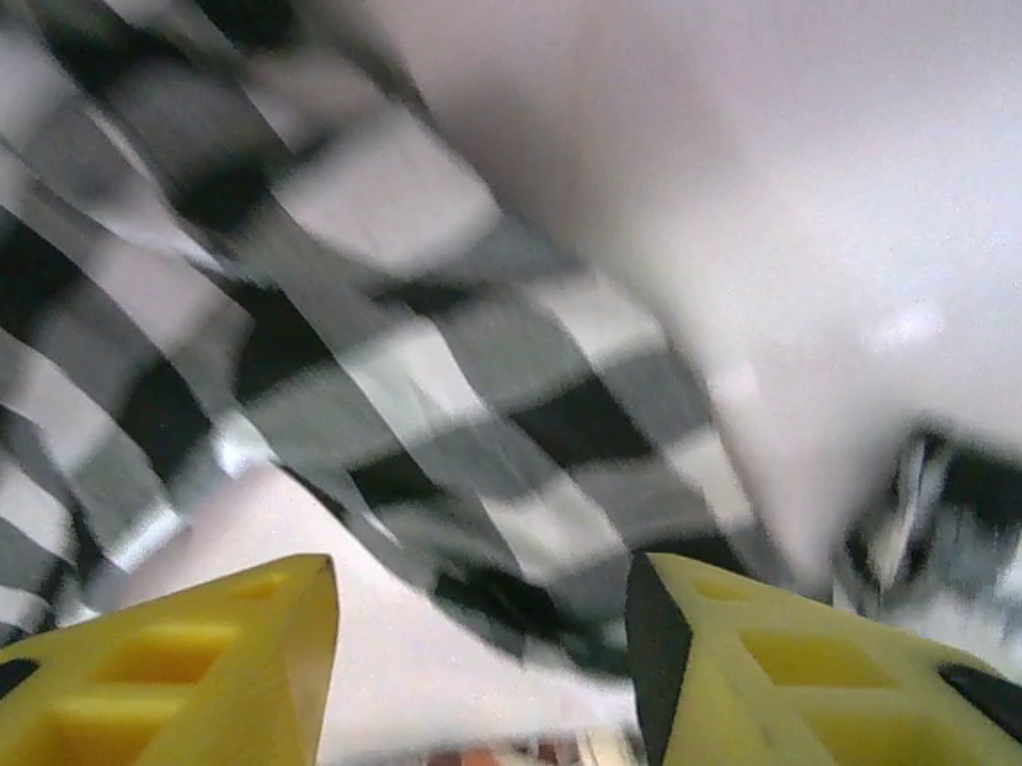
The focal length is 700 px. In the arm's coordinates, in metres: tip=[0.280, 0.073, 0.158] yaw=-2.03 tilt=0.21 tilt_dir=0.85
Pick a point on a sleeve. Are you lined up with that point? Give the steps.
Sleeve: pixel (445, 374)
Spot straight below the gripper: (573, 277)
Gap right in the picture ~ -0.043 m
Gap up in the picture ~ -0.041 m
Picture right, in the arm's axes = (cos(yaw), sin(yaw)) = (cos(-2.03), sin(-2.03)) = (-0.443, -0.896)
Picture up, in the arm's axes = (-sin(yaw), cos(yaw)) = (0.896, -0.443)
Move = gap right * picture right + gap up * picture up = -0.043 * (-0.443, -0.896) + (-0.041) * (0.896, -0.443) = (-0.018, 0.057) m
Goal = tip + move = (0.280, 0.073) + (-0.018, 0.057) = (0.262, 0.130) m
Distance to move = sqrt((-0.018)**2 + 0.057**2) = 0.060 m
Lined up (within 0.02 m)? 0.060 >= 0.02, so no
